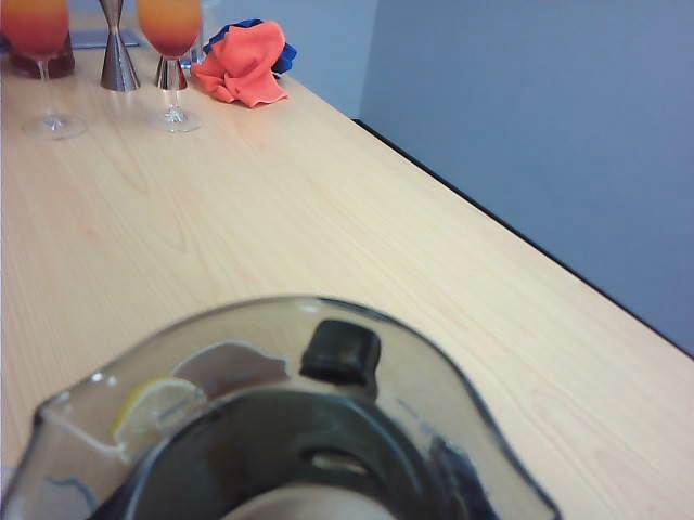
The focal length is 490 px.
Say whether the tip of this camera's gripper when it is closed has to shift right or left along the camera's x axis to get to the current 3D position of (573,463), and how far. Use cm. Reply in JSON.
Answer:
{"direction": "right", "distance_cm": 18.0}

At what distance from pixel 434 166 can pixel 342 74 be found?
2.346 feet

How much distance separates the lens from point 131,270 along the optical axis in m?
0.472

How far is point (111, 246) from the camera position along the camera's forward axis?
1.620ft

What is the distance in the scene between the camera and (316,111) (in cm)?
85.5

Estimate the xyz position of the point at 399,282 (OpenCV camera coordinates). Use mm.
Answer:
(49, 25, 525)

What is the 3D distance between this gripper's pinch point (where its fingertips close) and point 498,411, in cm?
35.4

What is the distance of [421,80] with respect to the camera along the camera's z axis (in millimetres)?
2248

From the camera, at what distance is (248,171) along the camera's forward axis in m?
0.655

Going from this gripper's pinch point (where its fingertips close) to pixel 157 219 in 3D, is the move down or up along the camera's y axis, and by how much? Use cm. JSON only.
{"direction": "up", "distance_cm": 8.0}

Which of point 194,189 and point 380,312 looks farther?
point 194,189

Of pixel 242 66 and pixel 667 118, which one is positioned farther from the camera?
pixel 667 118

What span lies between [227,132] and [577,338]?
547 mm

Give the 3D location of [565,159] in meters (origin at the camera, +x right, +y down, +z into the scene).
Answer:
(0.718, -0.334, 1.676)

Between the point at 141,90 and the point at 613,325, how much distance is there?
76.1 centimetres

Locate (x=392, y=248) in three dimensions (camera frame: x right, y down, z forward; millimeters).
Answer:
(45, -11, 569)

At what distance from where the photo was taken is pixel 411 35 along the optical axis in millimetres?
2248

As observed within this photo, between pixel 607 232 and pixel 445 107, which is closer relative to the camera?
pixel 607 232

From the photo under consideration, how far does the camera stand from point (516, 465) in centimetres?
37.5

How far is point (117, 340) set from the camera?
0.404 metres

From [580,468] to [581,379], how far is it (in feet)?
0.312

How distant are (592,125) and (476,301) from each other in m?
1.311

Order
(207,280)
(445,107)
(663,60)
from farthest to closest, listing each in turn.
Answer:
1. (445,107)
2. (663,60)
3. (207,280)

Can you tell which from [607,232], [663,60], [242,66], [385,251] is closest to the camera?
[385,251]

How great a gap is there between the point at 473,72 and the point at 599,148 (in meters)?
0.636

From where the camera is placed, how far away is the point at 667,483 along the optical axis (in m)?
0.385

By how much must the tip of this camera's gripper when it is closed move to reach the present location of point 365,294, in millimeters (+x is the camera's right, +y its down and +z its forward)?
(22, -1, 405)
